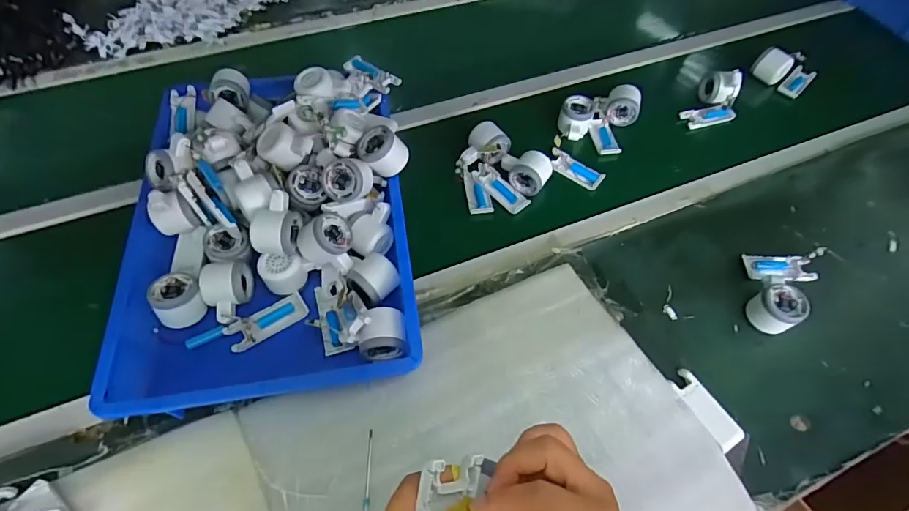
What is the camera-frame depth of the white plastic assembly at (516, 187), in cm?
75.5
